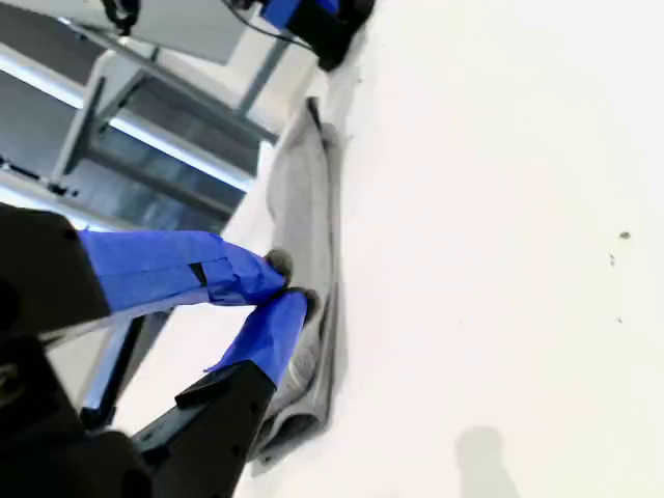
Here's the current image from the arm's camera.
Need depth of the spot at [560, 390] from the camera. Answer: Roughly 141 mm from the viewpoint.
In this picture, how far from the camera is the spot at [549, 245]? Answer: Roughly 171 mm.
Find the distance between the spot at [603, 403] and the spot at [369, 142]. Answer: About 272 mm.
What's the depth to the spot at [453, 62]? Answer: Around 309 mm.
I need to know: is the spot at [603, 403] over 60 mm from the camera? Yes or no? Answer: yes
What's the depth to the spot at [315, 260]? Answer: Approximately 317 mm.
